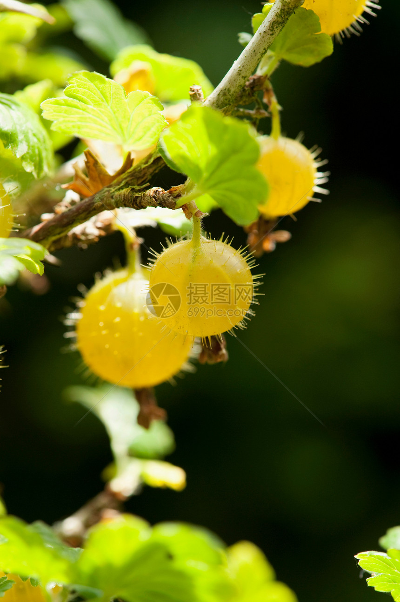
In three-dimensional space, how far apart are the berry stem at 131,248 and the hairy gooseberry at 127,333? They're about 16 mm apart.
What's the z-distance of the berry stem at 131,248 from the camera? That's 126 mm.
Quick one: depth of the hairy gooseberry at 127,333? Estimated at 119 mm.
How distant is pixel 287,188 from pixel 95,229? About 32 mm, straight-line.
